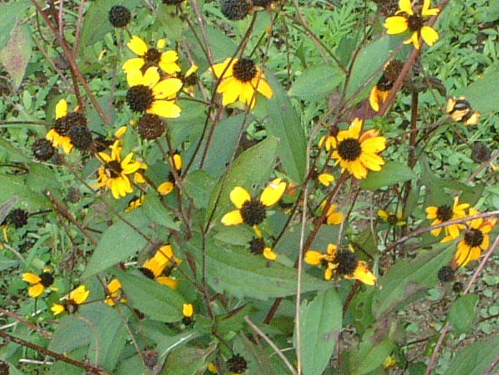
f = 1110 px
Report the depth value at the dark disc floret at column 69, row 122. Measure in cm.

It's 59.6 cm away.

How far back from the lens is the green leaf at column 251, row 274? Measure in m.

Roughly 0.618 m.

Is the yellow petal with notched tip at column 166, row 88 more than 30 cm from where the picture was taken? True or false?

True.

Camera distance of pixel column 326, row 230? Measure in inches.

It's 28.0 in away.

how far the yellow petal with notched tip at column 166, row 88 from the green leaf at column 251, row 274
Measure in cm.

Estimated: 11.3 cm.

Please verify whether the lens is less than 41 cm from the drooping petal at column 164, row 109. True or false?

False.

